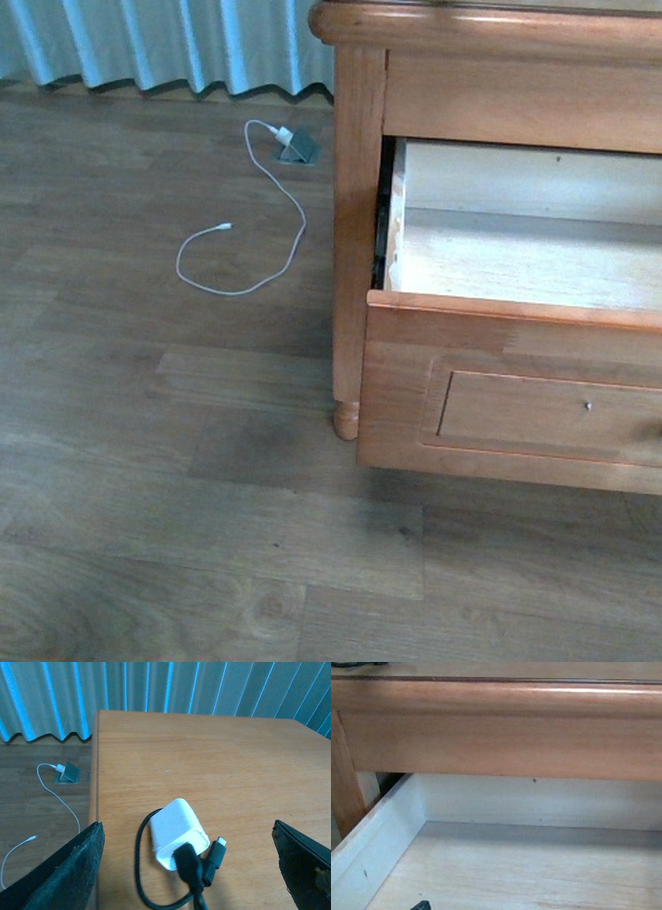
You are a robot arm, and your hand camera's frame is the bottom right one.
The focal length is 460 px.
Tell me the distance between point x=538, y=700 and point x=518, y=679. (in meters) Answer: Roughly 0.026 m.
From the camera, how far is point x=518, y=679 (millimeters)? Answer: Roughly 384 mm.
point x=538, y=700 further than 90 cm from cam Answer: Nope.
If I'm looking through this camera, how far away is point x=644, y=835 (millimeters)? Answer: Roughly 500 mm.
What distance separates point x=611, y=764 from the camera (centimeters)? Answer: Roughly 39.7 cm.
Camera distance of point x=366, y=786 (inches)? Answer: Roughly 19.1 in.
